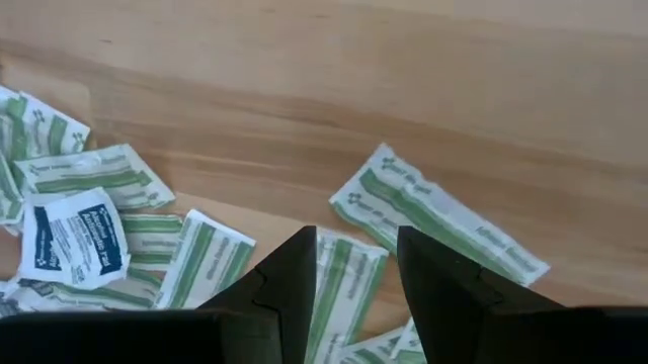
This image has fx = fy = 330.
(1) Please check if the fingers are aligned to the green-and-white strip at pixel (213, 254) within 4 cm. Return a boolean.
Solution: false
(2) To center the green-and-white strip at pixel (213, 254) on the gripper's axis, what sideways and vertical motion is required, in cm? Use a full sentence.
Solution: The in-plane displacement from the gripper axis to the green-and-white strip at pixel (213, 254) amounts to 7 cm to the left and 3 cm down.
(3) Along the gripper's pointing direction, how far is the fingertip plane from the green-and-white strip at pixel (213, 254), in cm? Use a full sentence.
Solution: Only counting the approach direction, the green-and-white strip at pixel (213, 254) is forward of the fingertip plane by 4 cm.
